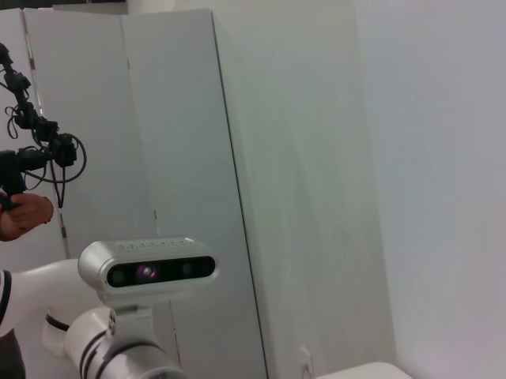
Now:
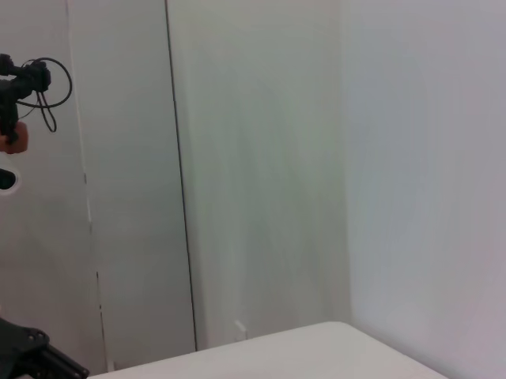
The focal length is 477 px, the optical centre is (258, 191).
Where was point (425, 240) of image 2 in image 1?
[454, 295]
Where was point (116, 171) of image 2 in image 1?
[182, 206]
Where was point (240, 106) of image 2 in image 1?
[290, 144]
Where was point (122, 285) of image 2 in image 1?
[193, 311]
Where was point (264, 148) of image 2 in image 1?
[314, 185]
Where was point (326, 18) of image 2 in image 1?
[360, 69]
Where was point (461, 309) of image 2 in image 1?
[488, 360]
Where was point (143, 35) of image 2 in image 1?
[199, 80]
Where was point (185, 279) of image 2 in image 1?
[251, 303]
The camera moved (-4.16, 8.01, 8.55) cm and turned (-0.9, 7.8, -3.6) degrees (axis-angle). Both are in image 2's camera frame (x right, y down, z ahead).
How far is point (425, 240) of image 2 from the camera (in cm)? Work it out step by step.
Same point in image 1: (454, 295)
Lens distortion: small
With the camera's turn undone = (454, 295) rotated by (0.9, -7.8, 3.6) degrees = (375, 292)
Shift in y = 292 - 240 = 52 px
Pixels from centre = 292 - 191 = 101 px
Depth = (focal length × move down - pixels from centre × move ahead) / shift = (477 × 8.01 - 101 × 8.55) / 52 = (3820.77 - 863.55) / 52 = 2957.22 / 52 = 56.9 cm
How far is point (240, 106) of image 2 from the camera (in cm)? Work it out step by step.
Same point in image 1: (290, 144)
Lens distortion: small
With the camera's turn undone = (290, 144) rotated by (0.9, -7.8, 3.6) degrees = (228, 136)
Shift in y = 136 - 106 = 30 px
Pixels from centre = 136 - 191 = -55 px
Depth = (focal length × move down - pixels from centre × move ahead) / shift = (477 × 8.01 - (-55) × 8.55) / 30 = (3820.77 - (-470.25)) / 30 = 4291.02 / 30 = 143.0 cm
